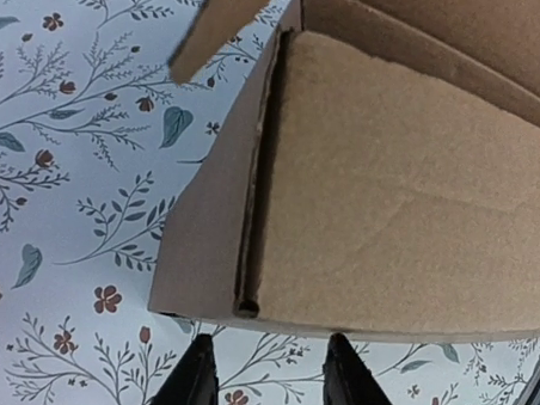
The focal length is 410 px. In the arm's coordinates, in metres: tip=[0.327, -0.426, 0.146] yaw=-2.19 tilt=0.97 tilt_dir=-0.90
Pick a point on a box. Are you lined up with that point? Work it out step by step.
Box: pixel (429, 169)
Where the gripper would land if it went straight down: (179, 343)
Gap right in the picture ≈ 0.028 m
Gap up in the picture ≈ 0.041 m
Picture right, in the arm's axes = (cos(yaw), sin(yaw)) = (cos(-2.19), sin(-2.19)) = (-0.580, -0.814)
Picture up, in the arm's axes = (-sin(yaw), cos(yaw)) = (0.814, -0.580)
Move = gap right · picture right + gap up · picture up = 0.028 · (-0.580, -0.814) + 0.041 · (0.814, -0.580) = (0.017, -0.047) m
Target = tip + move = (0.327, -0.426) + (0.017, -0.047) = (0.344, -0.473) m
Distance to move = √(0.017² + (-0.047)²) = 0.050 m
Lined up (within 0.02 m)? 0.050 ≥ 0.02, so no
